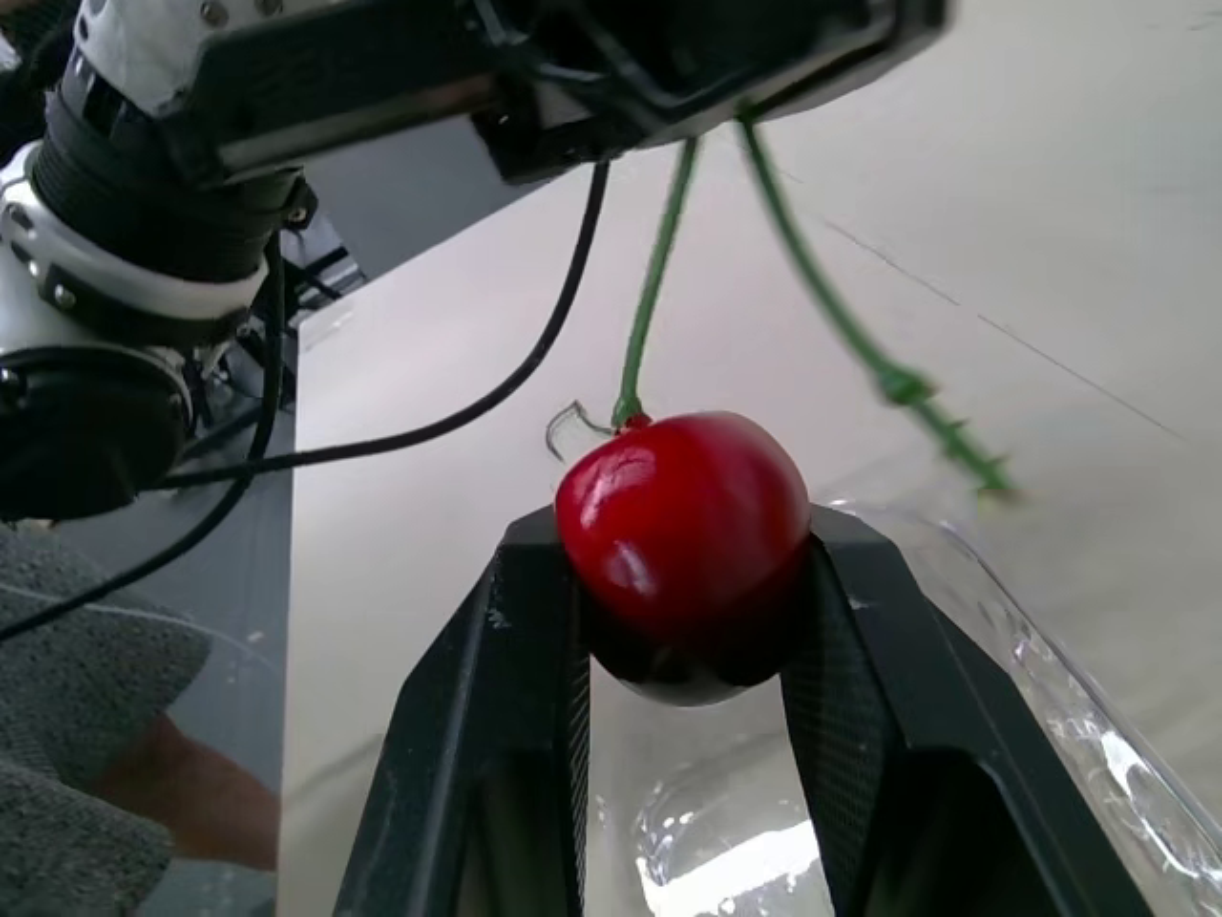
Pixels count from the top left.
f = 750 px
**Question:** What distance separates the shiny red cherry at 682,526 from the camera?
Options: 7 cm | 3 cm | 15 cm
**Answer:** 7 cm

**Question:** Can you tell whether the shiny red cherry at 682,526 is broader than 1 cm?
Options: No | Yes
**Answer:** Yes

